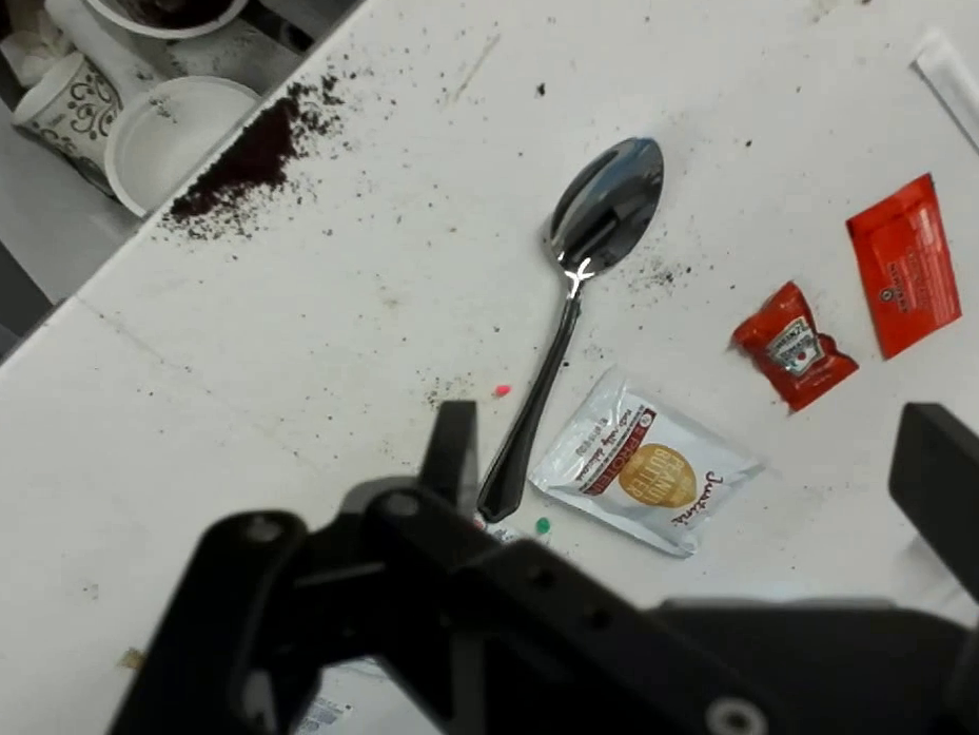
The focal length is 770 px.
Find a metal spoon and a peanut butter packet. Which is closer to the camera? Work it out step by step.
Metal spoon: pixel (605, 209), depth ≈ 31.2 cm
Peanut butter packet: pixel (649, 462), depth ≈ 37.7 cm
Comparison: 31.2 < 37.7
Closer to the camera: metal spoon
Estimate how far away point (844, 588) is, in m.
0.467
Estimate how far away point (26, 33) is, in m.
0.700
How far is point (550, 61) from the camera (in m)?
0.295
